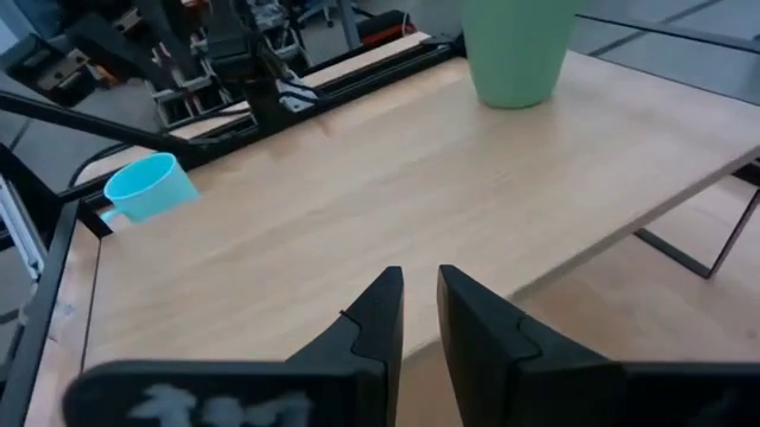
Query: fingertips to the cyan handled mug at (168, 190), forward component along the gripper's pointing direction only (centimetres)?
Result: 32.6
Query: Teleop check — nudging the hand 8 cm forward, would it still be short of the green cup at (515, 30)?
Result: Yep.
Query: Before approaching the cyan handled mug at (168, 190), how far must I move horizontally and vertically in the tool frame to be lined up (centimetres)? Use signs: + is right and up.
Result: -25.7, -7.2
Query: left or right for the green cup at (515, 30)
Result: right
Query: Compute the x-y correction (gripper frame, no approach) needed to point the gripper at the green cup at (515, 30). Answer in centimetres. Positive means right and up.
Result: 7.1, 8.0
